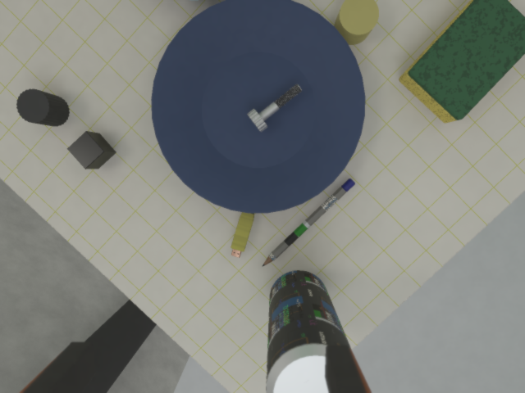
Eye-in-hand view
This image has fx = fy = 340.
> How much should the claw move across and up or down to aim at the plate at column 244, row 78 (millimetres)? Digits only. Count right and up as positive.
1, 134
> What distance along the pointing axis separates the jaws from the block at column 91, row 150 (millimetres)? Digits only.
168
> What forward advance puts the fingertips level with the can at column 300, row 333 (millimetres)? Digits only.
63
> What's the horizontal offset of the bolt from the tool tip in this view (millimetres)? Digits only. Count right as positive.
26
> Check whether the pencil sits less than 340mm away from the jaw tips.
yep
